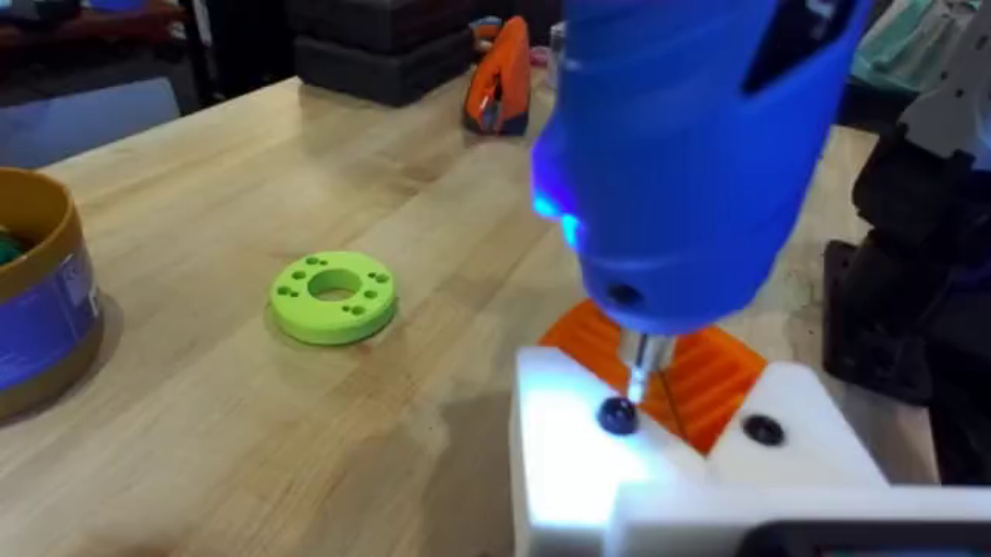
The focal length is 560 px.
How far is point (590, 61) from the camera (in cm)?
10.8
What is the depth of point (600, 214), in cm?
12.2
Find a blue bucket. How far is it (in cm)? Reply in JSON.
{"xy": [37, 310], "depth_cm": 29.6}
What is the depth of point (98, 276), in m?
0.424
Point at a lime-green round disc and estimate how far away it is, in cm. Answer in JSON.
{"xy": [335, 294], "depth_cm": 42.9}
